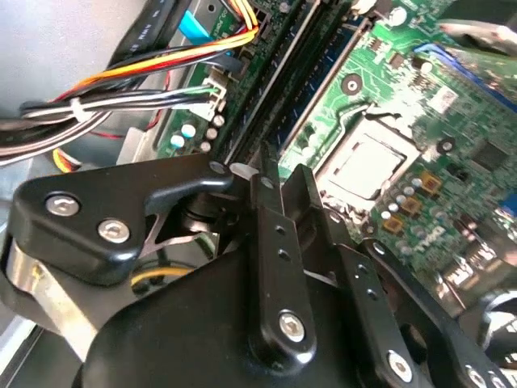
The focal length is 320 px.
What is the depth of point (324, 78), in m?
0.15
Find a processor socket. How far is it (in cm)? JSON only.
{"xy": [372, 157], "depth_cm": 19.6}
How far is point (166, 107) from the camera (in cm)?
13.8
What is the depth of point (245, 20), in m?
0.13
